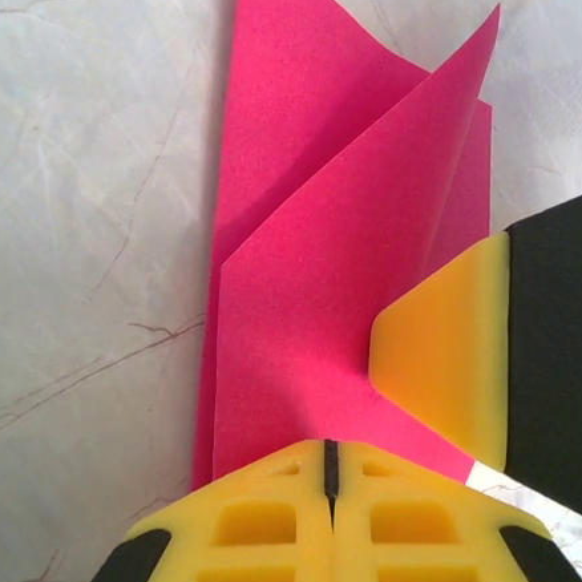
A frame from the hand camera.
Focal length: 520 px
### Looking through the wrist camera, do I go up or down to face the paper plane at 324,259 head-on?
up

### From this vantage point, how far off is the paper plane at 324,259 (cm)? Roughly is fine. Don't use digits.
ten centimetres

